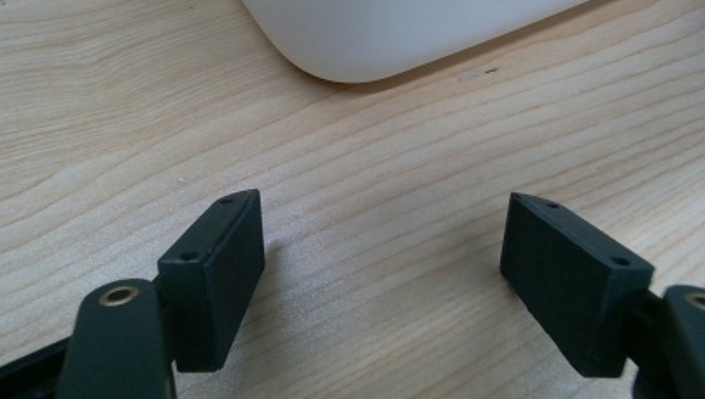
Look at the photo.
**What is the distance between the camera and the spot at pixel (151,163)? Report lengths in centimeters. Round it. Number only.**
12

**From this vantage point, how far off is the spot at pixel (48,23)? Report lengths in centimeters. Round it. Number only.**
15

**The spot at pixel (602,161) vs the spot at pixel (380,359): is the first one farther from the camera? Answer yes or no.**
yes

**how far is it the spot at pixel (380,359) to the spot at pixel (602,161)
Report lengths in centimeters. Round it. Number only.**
10

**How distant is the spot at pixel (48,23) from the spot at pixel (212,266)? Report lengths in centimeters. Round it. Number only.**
16

